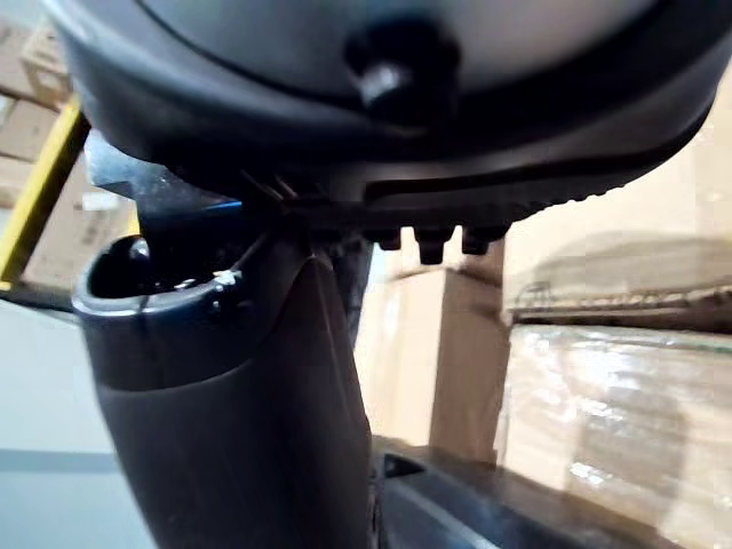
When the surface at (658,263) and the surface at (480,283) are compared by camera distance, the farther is the surface at (480,283).
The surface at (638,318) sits 6.4 in from the camera.
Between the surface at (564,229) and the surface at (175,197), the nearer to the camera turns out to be the surface at (175,197).
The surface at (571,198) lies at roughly 2.8 in from the camera.
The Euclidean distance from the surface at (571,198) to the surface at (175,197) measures 3.0 in.
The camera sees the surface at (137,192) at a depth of 2.5 in.
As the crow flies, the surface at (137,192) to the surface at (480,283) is 10.3 in.
